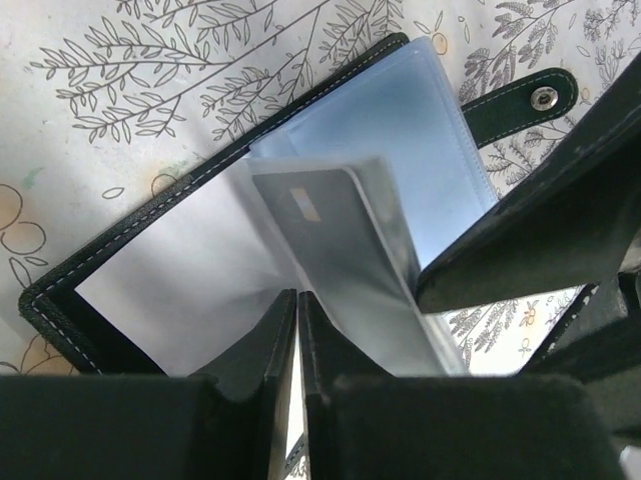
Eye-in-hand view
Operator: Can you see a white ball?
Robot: no
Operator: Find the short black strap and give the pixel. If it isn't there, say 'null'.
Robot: 518,99
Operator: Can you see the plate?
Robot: no
